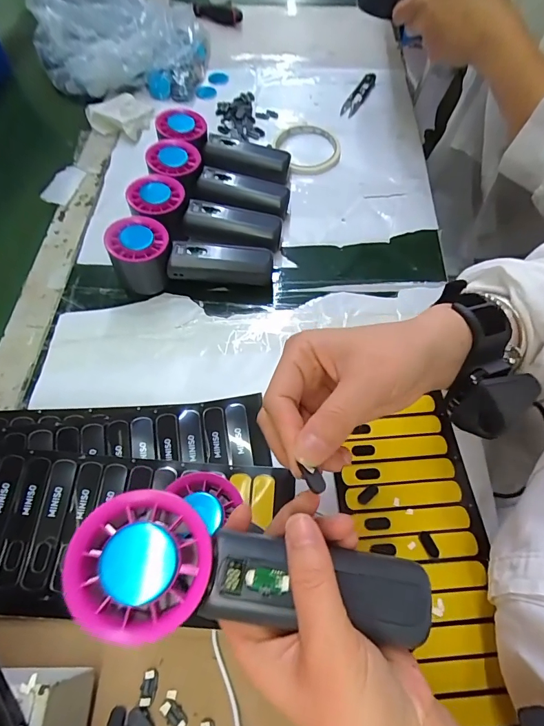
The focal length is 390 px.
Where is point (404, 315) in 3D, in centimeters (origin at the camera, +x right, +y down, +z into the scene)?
(13.5, -4.6, 40.0)

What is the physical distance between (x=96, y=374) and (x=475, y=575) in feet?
1.182

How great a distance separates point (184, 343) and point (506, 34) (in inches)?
16.57

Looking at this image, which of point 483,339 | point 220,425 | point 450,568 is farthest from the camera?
point 220,425

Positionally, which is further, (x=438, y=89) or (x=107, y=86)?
(x=438, y=89)

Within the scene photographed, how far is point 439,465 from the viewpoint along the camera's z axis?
1.029ft

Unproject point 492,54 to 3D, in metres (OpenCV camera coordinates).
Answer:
(0.212, -0.293, 0.396)

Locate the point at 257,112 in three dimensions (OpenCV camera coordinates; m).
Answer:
(-0.020, -0.344, 0.573)

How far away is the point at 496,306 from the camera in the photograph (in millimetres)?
254

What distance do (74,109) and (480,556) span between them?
2.912 ft

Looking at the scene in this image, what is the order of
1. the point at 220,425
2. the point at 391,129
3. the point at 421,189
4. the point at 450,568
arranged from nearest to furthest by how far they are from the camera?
the point at 450,568
the point at 220,425
the point at 421,189
the point at 391,129

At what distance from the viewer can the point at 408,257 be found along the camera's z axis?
442 mm

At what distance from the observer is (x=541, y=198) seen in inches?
15.85

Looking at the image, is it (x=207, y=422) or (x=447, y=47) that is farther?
(x=447, y=47)

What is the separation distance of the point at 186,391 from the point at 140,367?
0.050 m

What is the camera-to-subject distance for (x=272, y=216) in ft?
1.504

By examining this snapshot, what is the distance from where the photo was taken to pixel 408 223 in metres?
0.466

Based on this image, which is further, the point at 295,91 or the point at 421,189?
the point at 295,91

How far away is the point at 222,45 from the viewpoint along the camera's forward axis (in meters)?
0.675

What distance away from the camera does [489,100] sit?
427 millimetres

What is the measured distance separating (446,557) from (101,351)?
0.346 meters

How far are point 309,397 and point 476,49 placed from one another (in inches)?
16.25

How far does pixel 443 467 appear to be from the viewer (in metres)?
0.312
